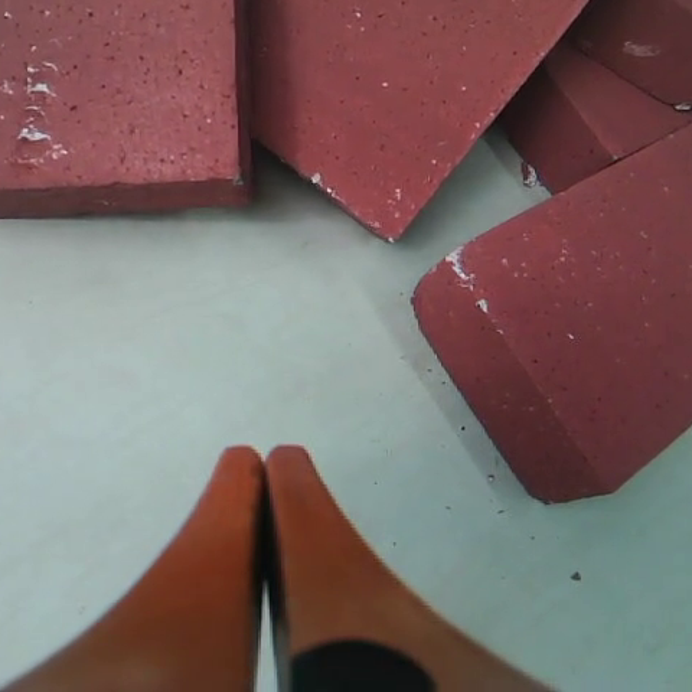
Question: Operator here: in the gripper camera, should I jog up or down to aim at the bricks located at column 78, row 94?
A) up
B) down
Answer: A

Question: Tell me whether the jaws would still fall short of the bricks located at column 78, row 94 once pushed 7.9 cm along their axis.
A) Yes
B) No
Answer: A

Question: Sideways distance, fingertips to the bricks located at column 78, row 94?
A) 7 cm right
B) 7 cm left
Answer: B

